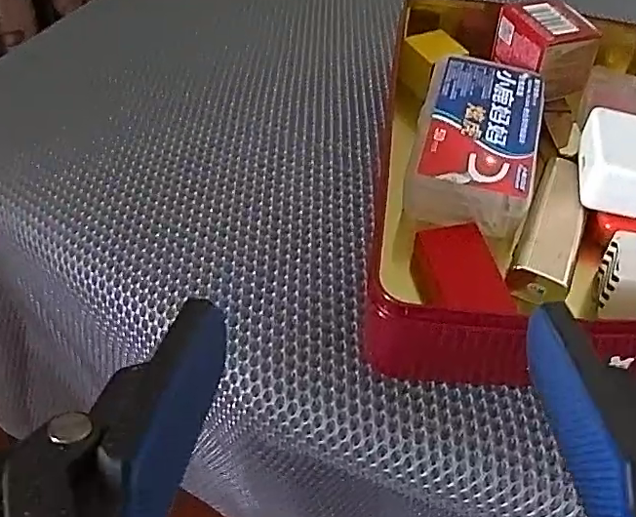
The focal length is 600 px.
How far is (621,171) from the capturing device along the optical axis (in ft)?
0.845

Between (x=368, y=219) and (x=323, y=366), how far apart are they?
0.089 metres

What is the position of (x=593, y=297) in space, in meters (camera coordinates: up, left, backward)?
(-0.022, -0.129, -0.264)

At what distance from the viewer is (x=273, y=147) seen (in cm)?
35.3

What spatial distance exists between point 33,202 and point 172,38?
183 mm

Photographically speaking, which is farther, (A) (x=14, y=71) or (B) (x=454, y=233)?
(A) (x=14, y=71)

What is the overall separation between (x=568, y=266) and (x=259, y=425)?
0.159 meters

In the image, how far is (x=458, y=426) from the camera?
24.2 cm

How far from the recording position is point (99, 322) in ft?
1.021

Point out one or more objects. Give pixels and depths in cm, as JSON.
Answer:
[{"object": "grey honeycomb mat", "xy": [189, 137], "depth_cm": 36.1}, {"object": "white charger cube", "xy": [628, 163], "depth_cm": 25.8}, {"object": "small red carton", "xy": [545, 36], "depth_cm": 30.0}, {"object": "gold lighter", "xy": [545, 236], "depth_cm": 27.0}, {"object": "red tin", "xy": [475, 347], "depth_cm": 22.8}, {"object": "red block", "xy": [459, 269], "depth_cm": 26.3}]

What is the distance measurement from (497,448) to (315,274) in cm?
12.0

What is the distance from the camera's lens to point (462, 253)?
10.54 inches

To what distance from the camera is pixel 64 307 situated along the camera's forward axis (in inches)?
13.27

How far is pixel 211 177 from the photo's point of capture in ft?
1.113

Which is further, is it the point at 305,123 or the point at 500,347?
the point at 305,123

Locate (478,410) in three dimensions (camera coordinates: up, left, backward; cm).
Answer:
(-6.7, -6.7, -24.6)

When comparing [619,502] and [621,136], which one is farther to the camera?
[621,136]

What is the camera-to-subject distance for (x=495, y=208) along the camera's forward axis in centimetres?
27.3
